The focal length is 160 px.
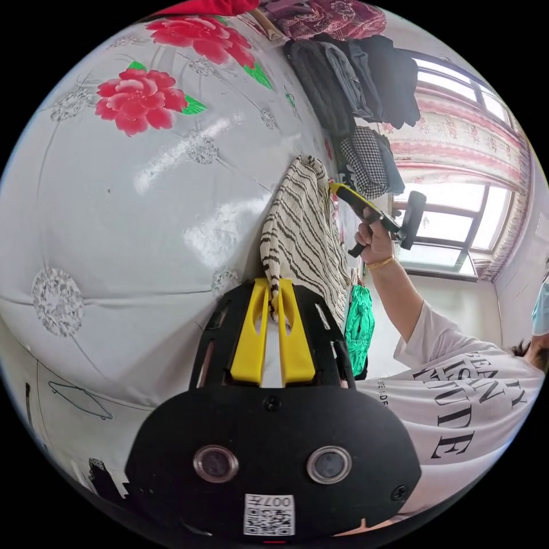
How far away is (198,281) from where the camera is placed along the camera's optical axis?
113mm

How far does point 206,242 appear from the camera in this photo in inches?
4.62

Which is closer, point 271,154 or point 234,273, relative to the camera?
point 234,273

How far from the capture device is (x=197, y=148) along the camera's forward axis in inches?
3.78

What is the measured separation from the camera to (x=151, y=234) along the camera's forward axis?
80mm

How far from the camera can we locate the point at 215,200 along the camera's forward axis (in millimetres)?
121

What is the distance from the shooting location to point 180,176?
91mm

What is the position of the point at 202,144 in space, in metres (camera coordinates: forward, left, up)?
(0.099, 0.064, 0.115)

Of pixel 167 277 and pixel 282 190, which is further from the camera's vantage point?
pixel 282 190

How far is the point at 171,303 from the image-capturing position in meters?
0.094

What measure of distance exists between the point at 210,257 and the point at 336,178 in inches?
26.18

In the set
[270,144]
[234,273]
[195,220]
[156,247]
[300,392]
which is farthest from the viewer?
[270,144]

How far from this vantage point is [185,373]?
0.099m

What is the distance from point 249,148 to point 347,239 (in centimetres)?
77.7

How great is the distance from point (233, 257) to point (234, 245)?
0.035ft

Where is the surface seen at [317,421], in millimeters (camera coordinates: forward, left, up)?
(40, -13, -47)

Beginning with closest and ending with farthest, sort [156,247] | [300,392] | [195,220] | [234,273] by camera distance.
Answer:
[300,392] < [156,247] < [195,220] < [234,273]

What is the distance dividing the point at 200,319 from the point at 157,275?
0.046 m

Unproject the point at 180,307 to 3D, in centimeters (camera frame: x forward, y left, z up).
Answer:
(10.0, 6.8, -2.0)

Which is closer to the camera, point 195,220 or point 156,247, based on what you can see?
point 156,247

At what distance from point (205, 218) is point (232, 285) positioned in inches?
2.43

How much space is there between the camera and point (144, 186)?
7.0cm

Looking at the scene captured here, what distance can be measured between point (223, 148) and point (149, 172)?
0.265 feet
